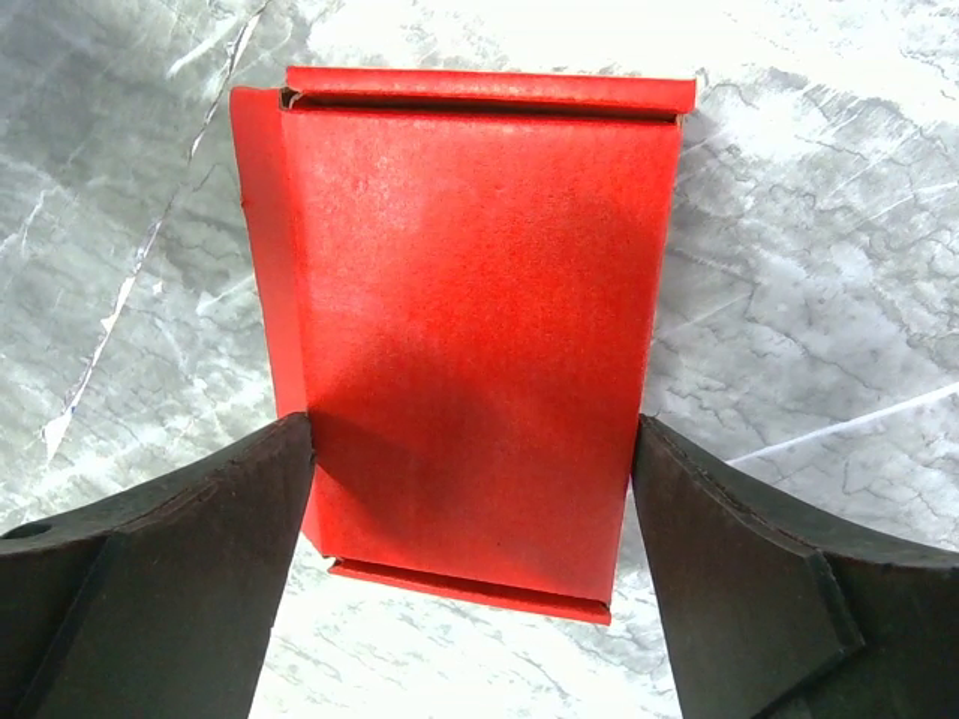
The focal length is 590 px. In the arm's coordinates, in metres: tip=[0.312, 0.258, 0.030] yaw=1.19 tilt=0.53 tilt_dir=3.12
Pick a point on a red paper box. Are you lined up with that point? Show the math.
Red paper box: pixel (457, 228)
Going straight down, the gripper lands at: (469, 429)
Gap right in the picture ~ 0.002 m
Gap up in the picture ~ 0.052 m
Picture right, in the arm's axes = (cos(yaw), sin(yaw)) = (cos(1.19), sin(1.19)) = (0.372, 0.928)
Picture up, in the arm's axes = (-sin(yaw), cos(yaw)) = (-0.928, 0.372)
Move = gap right * picture right + gap up * picture up = 0.002 * (0.372, 0.928) + 0.052 * (-0.928, 0.372) = (-0.048, 0.021) m
New position = tip + move = (0.312, 0.258) + (-0.048, 0.021) = (0.264, 0.279) m
Distance to move = sqrt((-0.048)**2 + 0.021**2) = 0.052 m
Lined up (within 0.02 m)? 0.052 >= 0.02, so no
